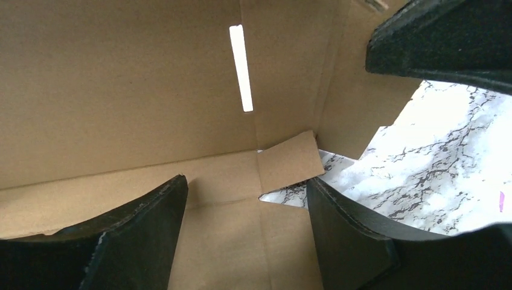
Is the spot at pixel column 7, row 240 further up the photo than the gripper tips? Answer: no
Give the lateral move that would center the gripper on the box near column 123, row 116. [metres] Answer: left 0.055 metres
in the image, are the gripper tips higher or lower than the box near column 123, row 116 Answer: lower
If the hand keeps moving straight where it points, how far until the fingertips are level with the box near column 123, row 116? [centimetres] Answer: 0.7 centimetres
